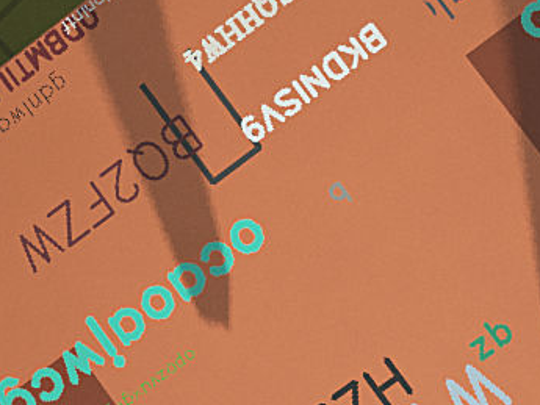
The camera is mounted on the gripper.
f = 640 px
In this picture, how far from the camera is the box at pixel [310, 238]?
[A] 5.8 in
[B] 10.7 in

A

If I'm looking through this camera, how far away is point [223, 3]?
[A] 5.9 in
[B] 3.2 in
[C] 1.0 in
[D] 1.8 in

A

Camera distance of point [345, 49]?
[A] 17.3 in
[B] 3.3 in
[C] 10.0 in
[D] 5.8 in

D

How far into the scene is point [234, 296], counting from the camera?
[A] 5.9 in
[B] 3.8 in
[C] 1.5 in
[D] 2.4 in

A

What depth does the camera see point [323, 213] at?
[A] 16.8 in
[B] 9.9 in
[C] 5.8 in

C

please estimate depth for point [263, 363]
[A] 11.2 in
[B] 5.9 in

B

